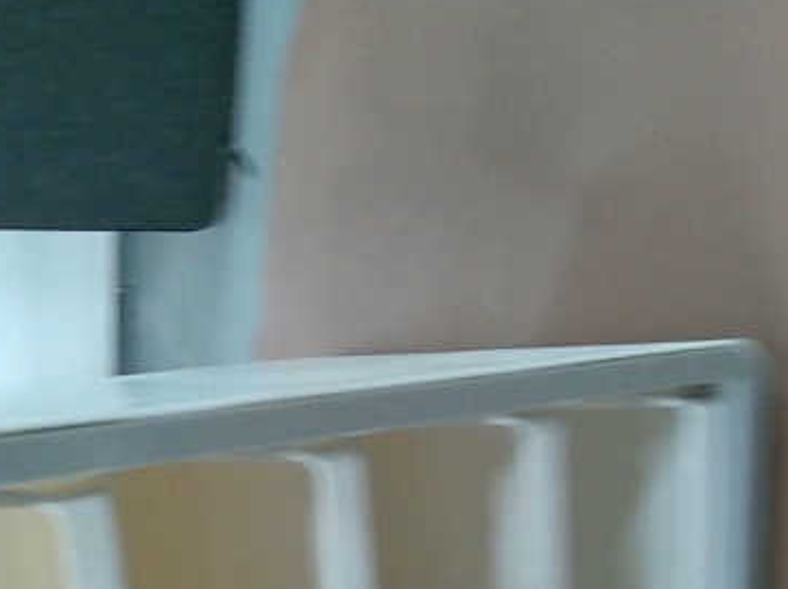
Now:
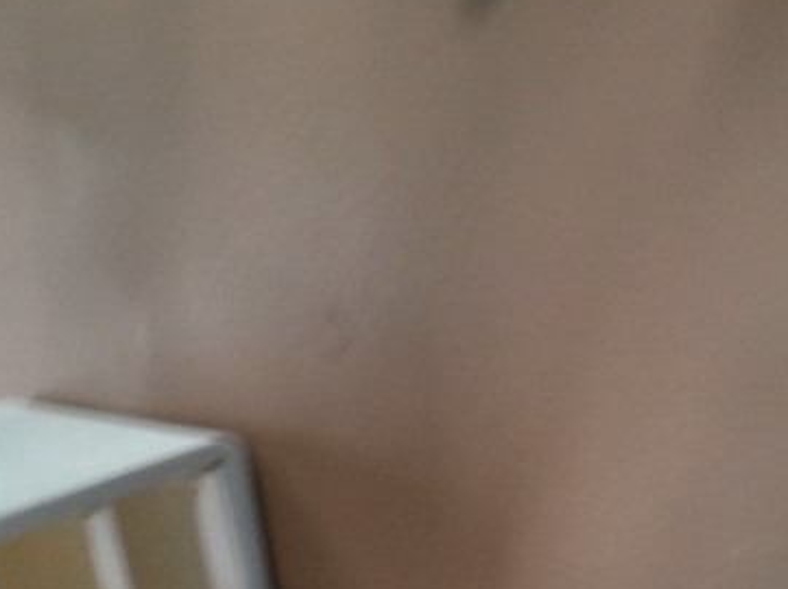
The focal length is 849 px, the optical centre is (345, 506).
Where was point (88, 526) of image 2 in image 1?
[520, 444]
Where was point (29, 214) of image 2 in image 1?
[390, 107]
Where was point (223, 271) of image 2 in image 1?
[781, 69]
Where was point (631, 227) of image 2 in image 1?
out of view
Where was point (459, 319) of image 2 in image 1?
out of view
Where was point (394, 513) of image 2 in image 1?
out of view
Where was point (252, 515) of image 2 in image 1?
[750, 486]
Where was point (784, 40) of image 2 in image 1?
out of view
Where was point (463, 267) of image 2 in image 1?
out of view
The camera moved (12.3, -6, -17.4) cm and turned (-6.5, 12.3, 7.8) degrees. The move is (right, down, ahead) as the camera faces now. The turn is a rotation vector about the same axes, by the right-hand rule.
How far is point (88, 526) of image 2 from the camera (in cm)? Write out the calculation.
Same point in image 1: (520, 444)
Lens distortion: small
Without the rotation = (520, 444) rotated by (6.5, -12.3, -7.8) degrees = (320, 337)
Parallax in x = 320 - 88 = 232 px
Pixels from centre = 320 - 345 = -25 px
Depth = (focal length · move right - pixels from centre · move ahead) / parallax = (849 · 12.3 - (-25) · (-17.4)) / 232 = (10442.7 - 435) / 232 = 10007.7 / 232 = 43.1 cm
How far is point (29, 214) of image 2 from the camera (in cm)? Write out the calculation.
Same point in image 1: (390, 107)
Lens distortion: small
Without the rotation = (390, 107) rotated by (6.5, -12.3, -7.8) degrees = (137, -17)
Parallax in y = -17 - 214 = -231 px
Pixels from centre = -17 - 506 = -523 px
Depth = (focal length · move down - pixels from centre · move ahead) / parallax = (849 · (-6) - (-523) · (-17.4)) / (-231) = (-5094 - 9100.2) / (-231) = -14194.2 / (-231) = 61.4 cm
